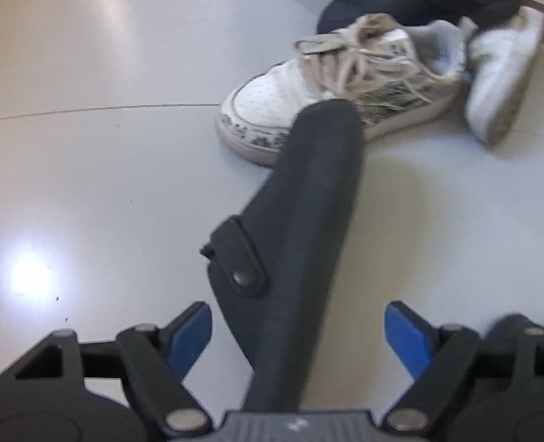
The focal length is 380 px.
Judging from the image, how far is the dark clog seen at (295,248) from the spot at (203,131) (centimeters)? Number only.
20.6

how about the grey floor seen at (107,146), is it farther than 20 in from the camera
no

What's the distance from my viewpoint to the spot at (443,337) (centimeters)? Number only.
9.4

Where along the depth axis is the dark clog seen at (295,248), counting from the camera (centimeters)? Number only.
27.1

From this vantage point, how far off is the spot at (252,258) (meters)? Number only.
0.271

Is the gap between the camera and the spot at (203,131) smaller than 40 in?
yes

